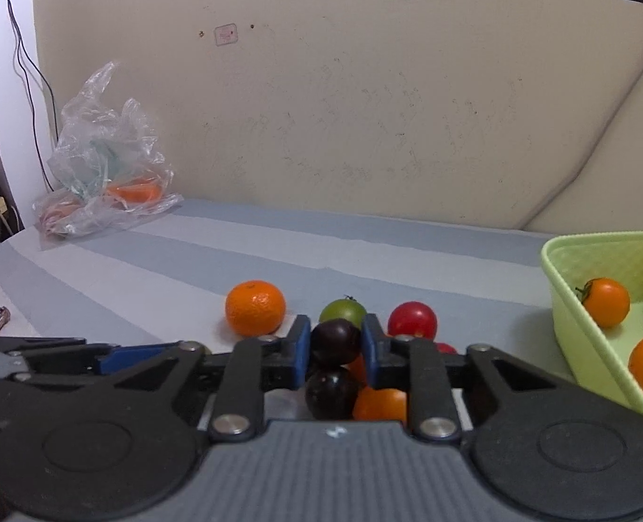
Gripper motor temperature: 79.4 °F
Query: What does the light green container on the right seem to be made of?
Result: It seems to be made of plastic.
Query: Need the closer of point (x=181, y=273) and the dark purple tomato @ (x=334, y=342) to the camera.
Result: the dark purple tomato @ (x=334, y=342)
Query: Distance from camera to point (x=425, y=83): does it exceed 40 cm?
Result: no
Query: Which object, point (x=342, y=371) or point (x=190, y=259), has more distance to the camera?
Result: point (x=190, y=259)
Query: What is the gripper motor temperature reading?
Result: 79.4 °F
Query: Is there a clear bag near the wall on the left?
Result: Yes, there is a clear bag near the wall on the left.
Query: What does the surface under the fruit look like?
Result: It is a flat surface with grey and white stripes.
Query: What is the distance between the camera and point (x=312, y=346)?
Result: 13.9 cm
